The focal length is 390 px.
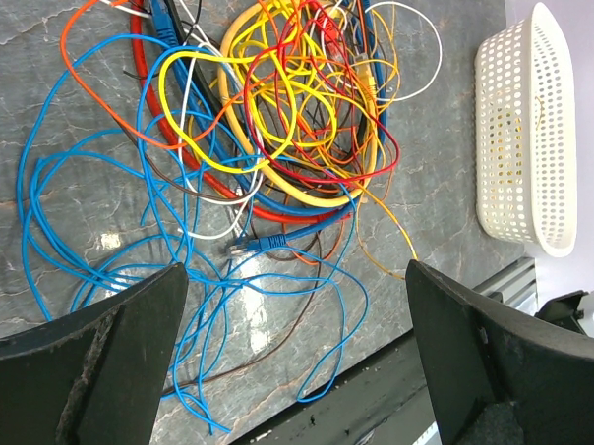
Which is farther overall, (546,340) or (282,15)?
(282,15)

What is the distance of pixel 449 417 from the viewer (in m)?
0.11

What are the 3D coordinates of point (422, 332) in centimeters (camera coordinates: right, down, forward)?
(4.3, 3.7, 13.0)

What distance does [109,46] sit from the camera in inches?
8.63

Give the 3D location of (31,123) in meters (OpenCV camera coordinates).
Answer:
(-0.133, -0.050, 0.193)

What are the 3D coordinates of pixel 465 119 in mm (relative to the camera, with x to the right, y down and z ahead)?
(243, -148, 549)

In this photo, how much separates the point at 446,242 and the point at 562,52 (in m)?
0.42

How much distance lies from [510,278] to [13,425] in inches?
28.78

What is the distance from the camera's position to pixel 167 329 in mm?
128

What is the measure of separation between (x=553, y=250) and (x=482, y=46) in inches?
12.35

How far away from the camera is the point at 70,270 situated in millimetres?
200

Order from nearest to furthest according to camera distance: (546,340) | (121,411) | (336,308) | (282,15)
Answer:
1. (546,340)
2. (121,411)
3. (282,15)
4. (336,308)

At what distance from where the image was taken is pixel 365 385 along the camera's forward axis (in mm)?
371

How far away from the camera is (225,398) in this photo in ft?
0.87

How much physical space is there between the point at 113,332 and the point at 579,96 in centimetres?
82.4

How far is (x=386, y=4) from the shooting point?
41.7cm

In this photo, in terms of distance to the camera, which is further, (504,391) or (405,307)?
(405,307)

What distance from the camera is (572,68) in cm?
66.5

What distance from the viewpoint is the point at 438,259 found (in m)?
0.48

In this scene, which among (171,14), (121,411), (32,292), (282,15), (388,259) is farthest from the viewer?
(388,259)

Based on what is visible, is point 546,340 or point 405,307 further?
point 405,307

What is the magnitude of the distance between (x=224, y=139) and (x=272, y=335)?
15.0 cm

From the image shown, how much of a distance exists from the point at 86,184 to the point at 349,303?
0.796ft
